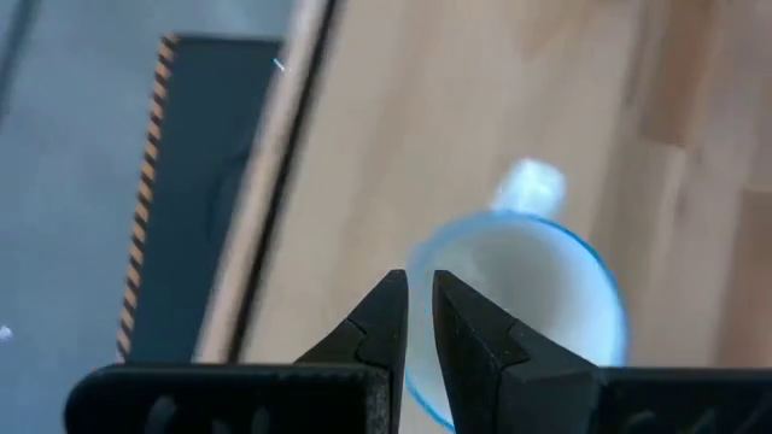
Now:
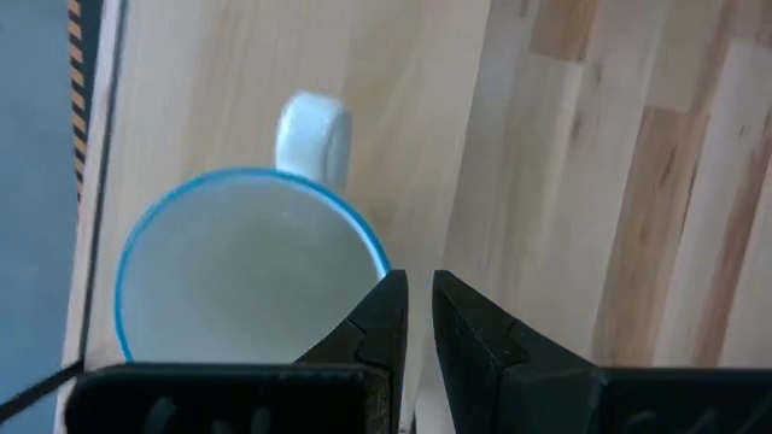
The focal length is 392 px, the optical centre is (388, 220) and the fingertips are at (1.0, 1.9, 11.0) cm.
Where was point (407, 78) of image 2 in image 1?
[548, 150]
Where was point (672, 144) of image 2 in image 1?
[771, 224]
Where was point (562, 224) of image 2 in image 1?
[669, 287]
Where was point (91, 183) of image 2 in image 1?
[247, 216]
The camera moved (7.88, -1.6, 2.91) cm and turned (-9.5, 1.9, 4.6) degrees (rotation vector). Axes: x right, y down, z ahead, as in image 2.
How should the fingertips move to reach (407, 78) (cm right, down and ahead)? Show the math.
Match in image 1: (548, 150)
Lens distortion: small
Corrected for the turn = (548, 150) rotated by (9.5, -1.9, -4.6) degrees = (531, 69)
Parallax in x = 531 − 407 = 124 px
Pixels from centre = 531 − 388 = 143 px
Depth = (focal length × move right − pixels from centre × move ahead) ÷ parallax = (392 × 7.88 − 143 × 2.91) ÷ 124 = (3088.96 − 416.13) ÷ 124 = 2672.83 ÷ 124 = 21.6 cm
Right of the camera = (x − centre x) × depth ÷ focal length = (407 − 388) × 21.6 ÷ 392 = 1.0 cm
Down from the camera = (y − centre y) × depth ÷ focal length = (78 − 220) × 21.6 ÷ 392 = -7.8 cm
Offset = (right, down, depth) − fingertips = (1.0, -7.8, 21.6) − (1.0, 1.9, 11.0) = (0.0, -9.7, 10.6) cm
Between the fingers? no
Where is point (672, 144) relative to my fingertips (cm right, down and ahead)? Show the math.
Match in image 1: (771, 224)
Lens distortion: small
Corrected for the turn = (771, 224) rotated by (9.5, -1.9, -4.6) degrees = (750, 129)
Parallax in x = 750 − 672 = 78 px
Pixels from centre = 750 − 388 = 362 px
Depth = (focal length × move right − pixels from centre × move ahead) ÷ parallax = (392 × 7.88 − 362 × 2.91) ÷ 78 = (3088.96 − 1053.42) ÷ 78 = 2035.54 ÷ 78 = 26.1 cm
Right of the camera ≈ 19.1 cm
Down from the camera ≈ -5.2 cm
Offset = (right, down, depth) − fingertips = (19.1, -5.2, 26.1) − (1.0, 1.9, 11.0) = (18.1, -7.1, 15.1) cm
Between the fingers? no
